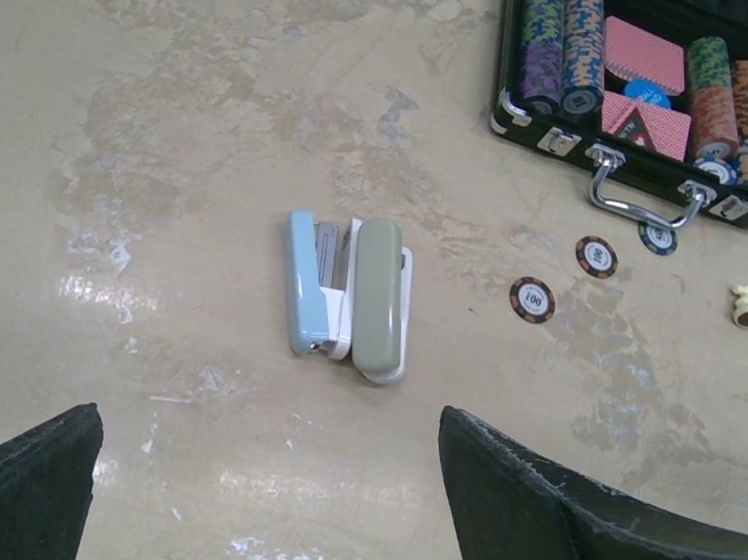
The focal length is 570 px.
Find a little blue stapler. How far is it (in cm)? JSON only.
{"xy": [352, 270], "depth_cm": 39.4}
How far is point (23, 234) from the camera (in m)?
0.38
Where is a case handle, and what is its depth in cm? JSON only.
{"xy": [608, 159], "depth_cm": 49.2}
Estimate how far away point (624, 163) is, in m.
0.50
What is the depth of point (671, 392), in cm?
46.3
